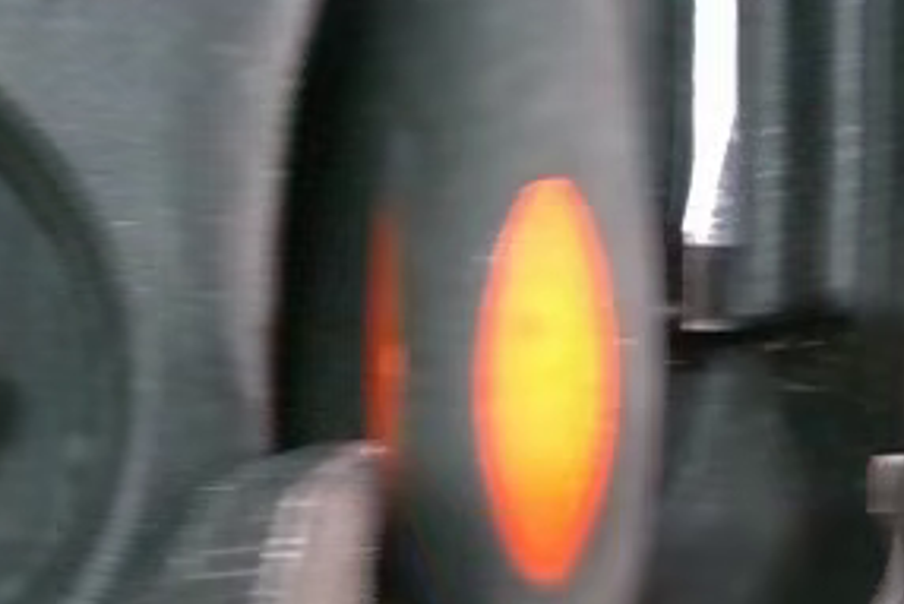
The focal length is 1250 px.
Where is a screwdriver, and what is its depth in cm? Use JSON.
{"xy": [516, 229], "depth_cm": 11.3}
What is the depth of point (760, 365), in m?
0.136
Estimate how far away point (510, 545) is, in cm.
11.4
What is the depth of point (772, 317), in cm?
13.2
